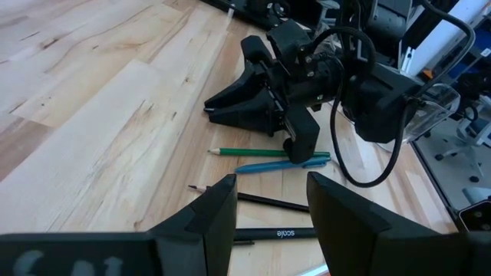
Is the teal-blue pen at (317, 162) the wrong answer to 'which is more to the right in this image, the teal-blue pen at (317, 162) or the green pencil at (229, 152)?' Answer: No.
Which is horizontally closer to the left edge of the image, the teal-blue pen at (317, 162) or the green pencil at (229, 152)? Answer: The green pencil.
